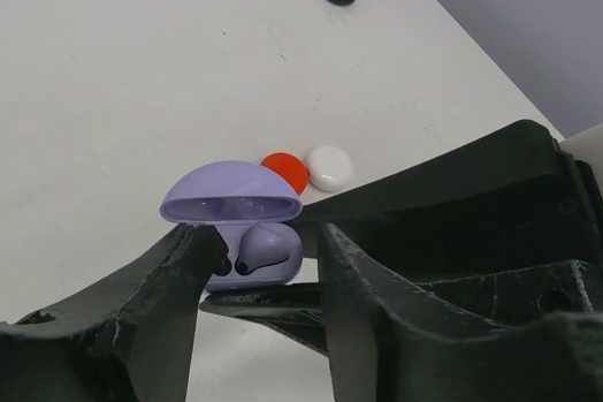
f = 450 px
What left-right shift would put the TCP in line with the lavender charging case at <243, 198>?
0.5 centimeters to the left
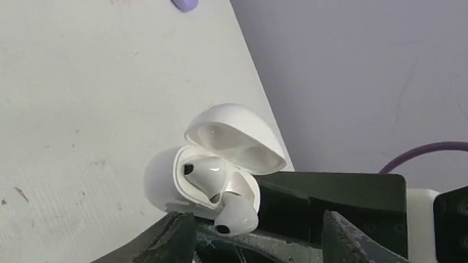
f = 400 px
What left-right shift would put the TCP in line with the white earbud at <238, 218>?
0.7 centimeters to the left
